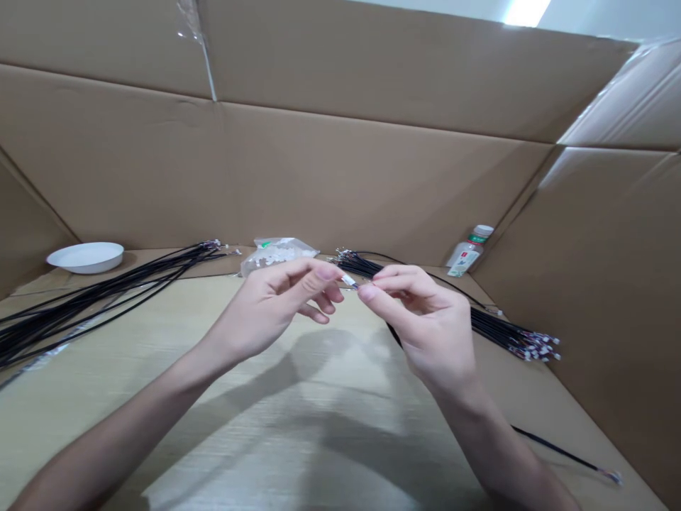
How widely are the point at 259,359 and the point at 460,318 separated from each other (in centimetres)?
34.1

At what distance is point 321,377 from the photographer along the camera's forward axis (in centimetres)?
34.5

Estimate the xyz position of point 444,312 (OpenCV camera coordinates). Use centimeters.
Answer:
(7.9, 5.7, 16.8)

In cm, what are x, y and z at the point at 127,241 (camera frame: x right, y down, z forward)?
(-58.2, -5.1, 60.4)

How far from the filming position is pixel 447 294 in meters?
0.173

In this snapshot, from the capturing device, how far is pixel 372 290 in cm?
17.1

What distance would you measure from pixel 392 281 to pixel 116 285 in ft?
1.963

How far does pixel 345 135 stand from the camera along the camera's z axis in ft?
1.582

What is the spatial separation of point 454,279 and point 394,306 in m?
0.590

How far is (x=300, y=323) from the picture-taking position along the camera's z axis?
44.0 cm

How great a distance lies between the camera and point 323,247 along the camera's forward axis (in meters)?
0.721

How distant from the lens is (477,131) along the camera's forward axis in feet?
1.512

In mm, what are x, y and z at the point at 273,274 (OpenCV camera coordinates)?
(-53, 20, 175)

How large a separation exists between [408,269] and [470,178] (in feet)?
1.598

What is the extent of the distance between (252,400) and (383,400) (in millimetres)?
189

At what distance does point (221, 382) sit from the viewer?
1.063 ft

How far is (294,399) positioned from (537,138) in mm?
787

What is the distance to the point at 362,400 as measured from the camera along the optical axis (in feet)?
1.048
